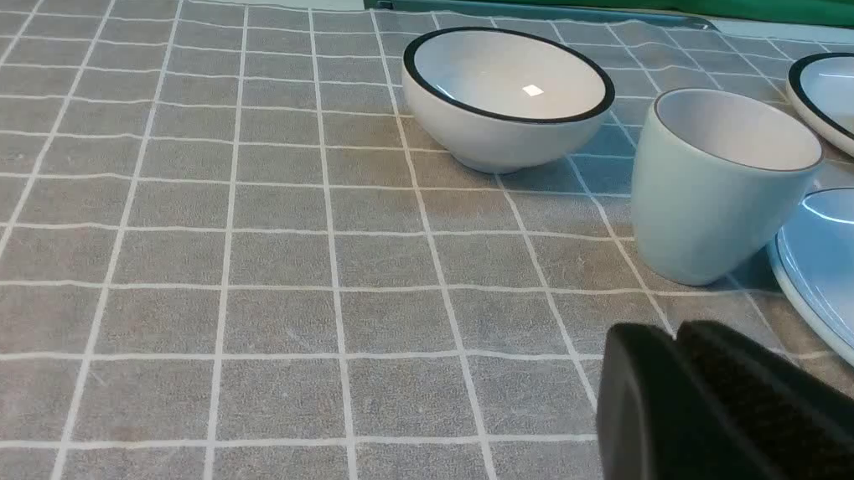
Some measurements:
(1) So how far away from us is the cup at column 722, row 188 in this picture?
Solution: 0.317 m
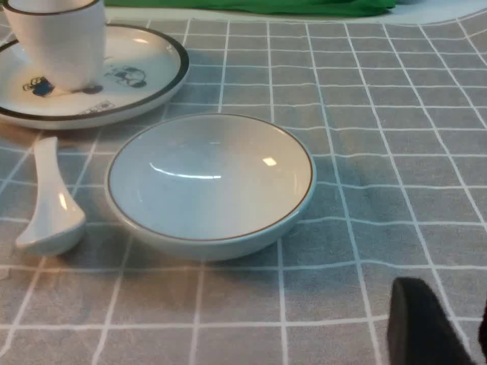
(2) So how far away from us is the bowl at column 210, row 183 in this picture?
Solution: 0.324 m
